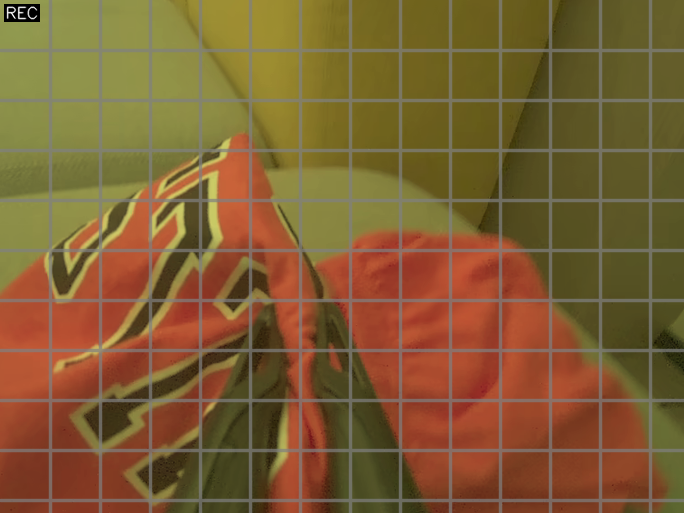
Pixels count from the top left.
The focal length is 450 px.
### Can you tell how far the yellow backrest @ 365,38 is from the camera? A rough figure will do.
49 cm.

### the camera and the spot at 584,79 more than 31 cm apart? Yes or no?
Yes.

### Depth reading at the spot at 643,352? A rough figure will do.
72 cm.

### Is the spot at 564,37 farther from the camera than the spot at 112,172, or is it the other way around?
The spot at 564,37.

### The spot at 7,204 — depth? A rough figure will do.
32 cm.

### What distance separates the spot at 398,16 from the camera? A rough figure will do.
48 cm.

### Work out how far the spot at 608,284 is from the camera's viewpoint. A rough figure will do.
61 cm.

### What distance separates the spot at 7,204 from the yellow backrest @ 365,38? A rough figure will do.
38 cm.

